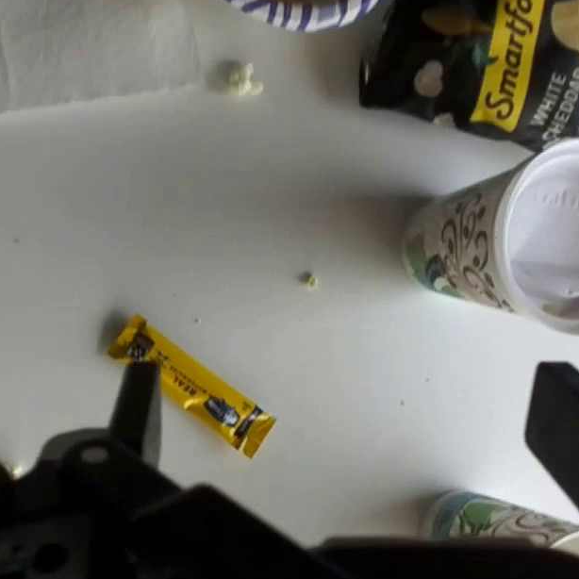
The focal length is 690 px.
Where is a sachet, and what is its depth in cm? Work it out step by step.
Position in the image: (208, 399)
Edge pixels: (119, 330), (264, 440)
Span in pixels = sqrt((264 - 119)^2 + (440 - 330)^2) = 182 px
Actual span: about 10.9 cm
Distance = focal length * actual span / span in pixels = 690 * 10.9 / 182 = 41.3 cm
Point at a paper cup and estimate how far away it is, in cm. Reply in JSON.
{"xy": [491, 518], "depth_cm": 40.7}
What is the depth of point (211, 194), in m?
0.411
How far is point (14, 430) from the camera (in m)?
0.393
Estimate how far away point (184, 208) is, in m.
0.408
